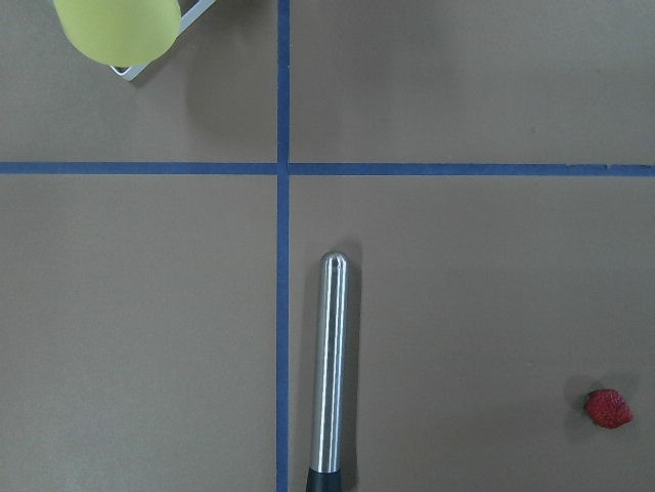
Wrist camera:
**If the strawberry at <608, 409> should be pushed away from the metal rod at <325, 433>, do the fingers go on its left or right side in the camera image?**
left

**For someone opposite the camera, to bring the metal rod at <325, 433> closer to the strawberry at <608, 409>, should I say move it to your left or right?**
left

